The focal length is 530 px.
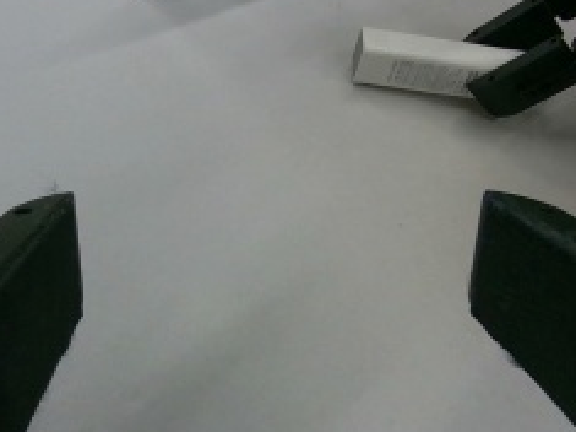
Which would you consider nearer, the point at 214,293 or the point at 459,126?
the point at 214,293

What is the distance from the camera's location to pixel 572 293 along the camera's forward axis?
82 mm

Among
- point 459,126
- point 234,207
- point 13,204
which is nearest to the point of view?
point 13,204

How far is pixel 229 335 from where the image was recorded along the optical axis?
0.161 m

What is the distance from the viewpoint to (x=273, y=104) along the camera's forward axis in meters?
0.230

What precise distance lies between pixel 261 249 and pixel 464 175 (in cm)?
10.0

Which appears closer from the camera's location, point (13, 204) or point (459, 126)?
point (13, 204)

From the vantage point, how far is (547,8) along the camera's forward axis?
24.6cm

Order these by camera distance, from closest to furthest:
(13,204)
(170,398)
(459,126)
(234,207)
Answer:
(170,398) < (13,204) < (234,207) < (459,126)

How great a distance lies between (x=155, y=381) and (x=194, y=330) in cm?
1.9

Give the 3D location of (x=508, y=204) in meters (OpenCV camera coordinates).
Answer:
(0.037, -0.002, 0.095)

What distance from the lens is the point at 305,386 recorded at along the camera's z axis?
0.158 m

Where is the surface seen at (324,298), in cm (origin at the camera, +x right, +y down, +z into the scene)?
(1.1, 2.7, 17.8)

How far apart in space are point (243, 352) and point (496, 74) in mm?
165

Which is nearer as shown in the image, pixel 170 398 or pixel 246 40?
pixel 170 398

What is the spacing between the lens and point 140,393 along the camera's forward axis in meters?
0.144

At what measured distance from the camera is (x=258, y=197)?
0.644 ft

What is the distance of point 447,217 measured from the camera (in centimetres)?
21.4

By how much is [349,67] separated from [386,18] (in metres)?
0.058

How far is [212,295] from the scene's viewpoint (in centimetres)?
16.7

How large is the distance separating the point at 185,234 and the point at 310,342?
0.176 ft

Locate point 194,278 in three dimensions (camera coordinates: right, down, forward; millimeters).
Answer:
(-30, 20, 169)

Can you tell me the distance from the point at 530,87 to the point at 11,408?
0.233 meters
